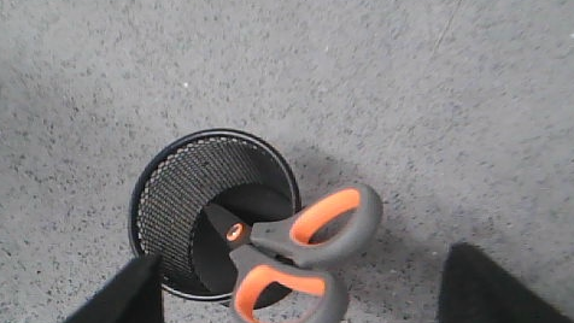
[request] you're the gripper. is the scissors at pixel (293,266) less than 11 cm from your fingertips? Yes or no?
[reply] no
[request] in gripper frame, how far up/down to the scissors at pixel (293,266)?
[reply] 7.1 cm down
